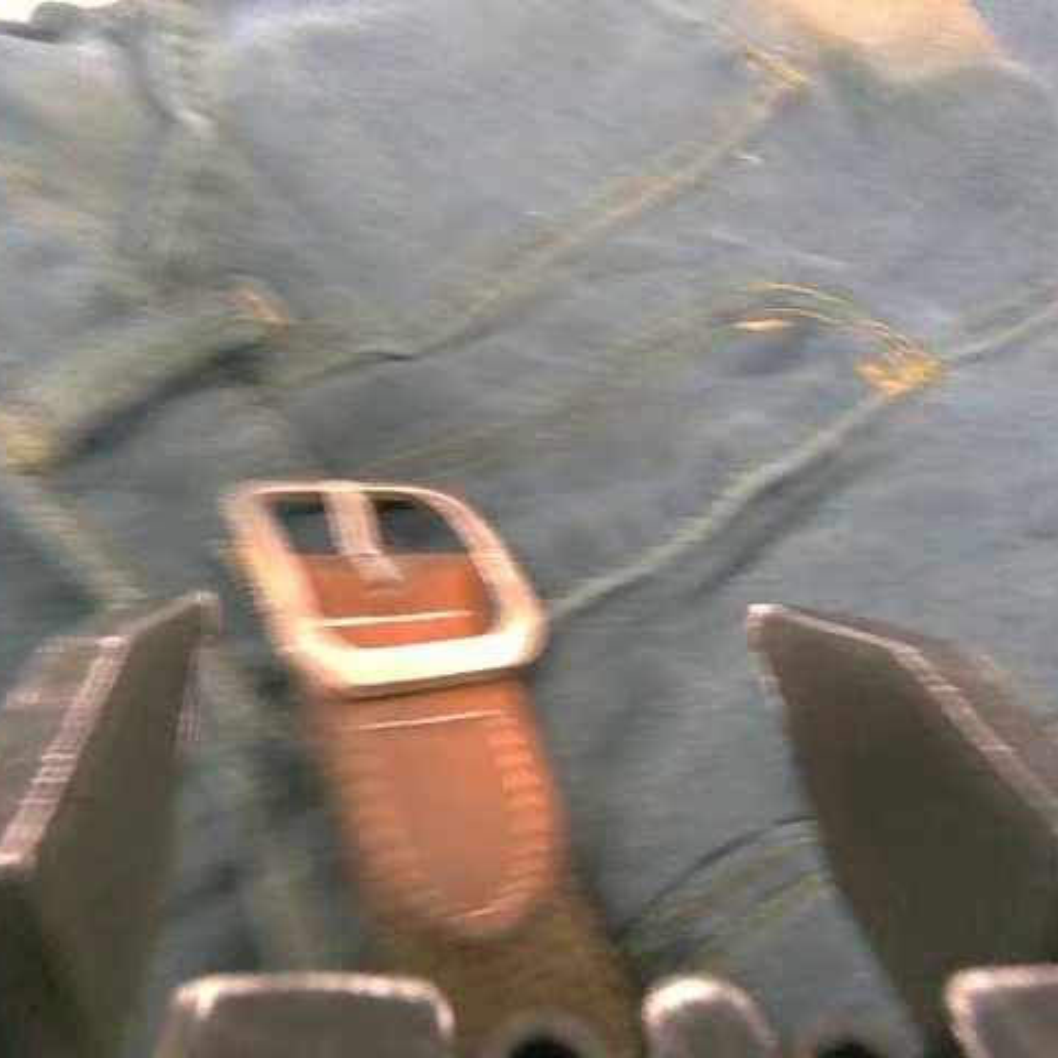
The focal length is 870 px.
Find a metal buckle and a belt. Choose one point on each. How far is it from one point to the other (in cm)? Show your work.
Metal buckle: pixel (349, 671), depth ≈ 12.7 cm
Belt: pixel (408, 649), depth ≈ 13.4 cm
Difference in the image plane ≈ 0.9 cm
Depth difference = 13.4 − 12.7 = 0.7 cm
Total distance = √(difference in the image plane² + depth difference²) = √(0.9² + 0.7²) = 1.1 cm
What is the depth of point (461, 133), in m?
0.220
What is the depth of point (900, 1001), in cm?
7.5
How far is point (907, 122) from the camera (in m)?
0.234
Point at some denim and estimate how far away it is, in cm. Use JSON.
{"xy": [741, 296], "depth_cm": 19.8}
